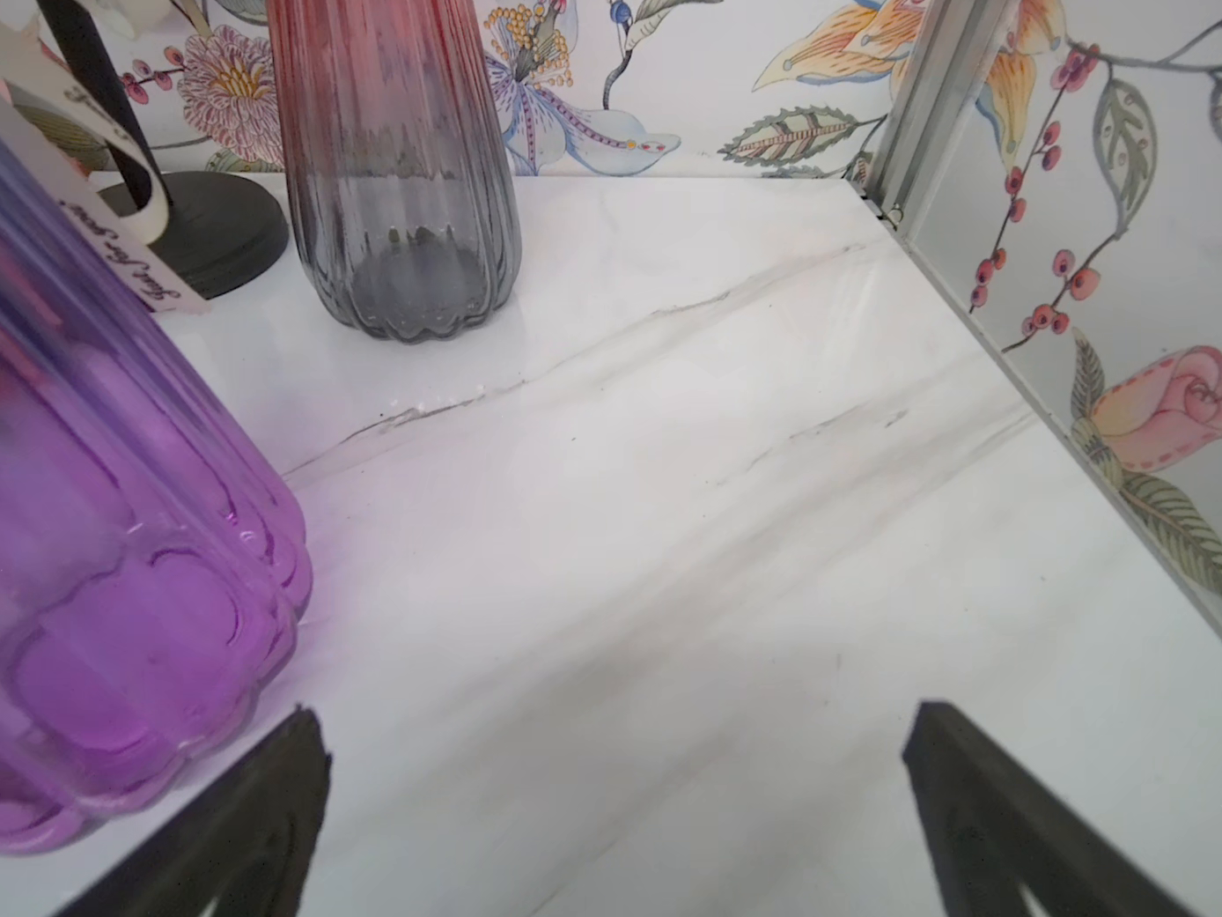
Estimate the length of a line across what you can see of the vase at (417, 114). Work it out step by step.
True size ~ 8.3 cm
Opposite edges: (282, 133), (493, 105)
Size in the image = sqrt((493 - 282)**2 + (133 - 105)**2) = 213 px
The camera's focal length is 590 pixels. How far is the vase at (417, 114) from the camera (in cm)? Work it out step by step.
Distance from the camera = focal length * true size / size in the image = 590 * 8.3 / 213 = 23.0 cm
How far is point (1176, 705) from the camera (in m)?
0.187
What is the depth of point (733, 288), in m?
0.330
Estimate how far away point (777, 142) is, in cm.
45.4
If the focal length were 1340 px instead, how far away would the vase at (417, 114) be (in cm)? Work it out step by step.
Distance from the camera = focal length * true size / size in the image = 1340 * 8.3 / 213 = 52.2 cm
